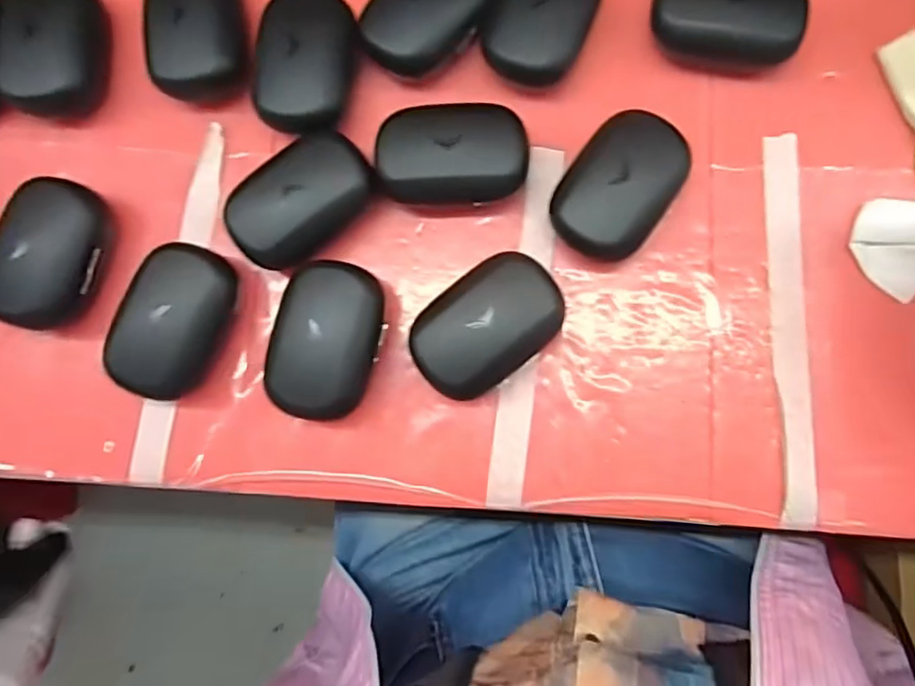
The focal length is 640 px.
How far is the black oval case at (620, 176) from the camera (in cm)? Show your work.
Edges: (665, 120), (575, 250)
Actual size ≈ 8.9 cm
Size in the image = √((665 − 575)² + (250 − 120)²) = 158 px
Distance = focal length × actual size / size in the image = 640 × 8.9 / 158 = 36.1 cm
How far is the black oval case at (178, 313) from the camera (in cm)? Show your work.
Edges: (205, 248), (136, 395)
Actual size ≈ 9.1 cm
Size in the image = √((205 − 136)² + (395 − 248)²) = 162 px
Distance = focal length × actual size / size in the image = 640 × 9.1 / 162 = 36.0 cm
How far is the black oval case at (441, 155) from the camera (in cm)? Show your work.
Edges: (373, 158), (528, 152)
Actual size ≈ 9.0 cm
Size in the image = √((528 − 373)² + (158 − 152)²) = 155 px
Distance = focal length × actual size / size in the image = 640 × 9.0 / 155 = 37.2 cm
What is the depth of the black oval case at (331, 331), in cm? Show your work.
Edges: (344, 262), (305, 419)
Actual size ≈ 9.1 cm
Size in the image = √((344 − 305)² + (419 − 262)²) = 162 px
Distance = focal length × actual size / size in the image = 640 × 9.1 / 162 = 36.0 cm
